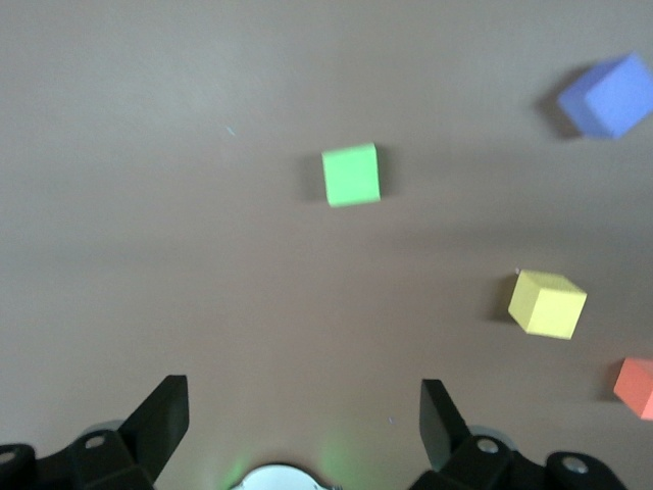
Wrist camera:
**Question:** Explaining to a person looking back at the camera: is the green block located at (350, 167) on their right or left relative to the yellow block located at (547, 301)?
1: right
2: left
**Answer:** 1

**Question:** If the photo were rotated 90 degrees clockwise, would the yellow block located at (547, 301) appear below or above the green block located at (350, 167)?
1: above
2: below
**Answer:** 2

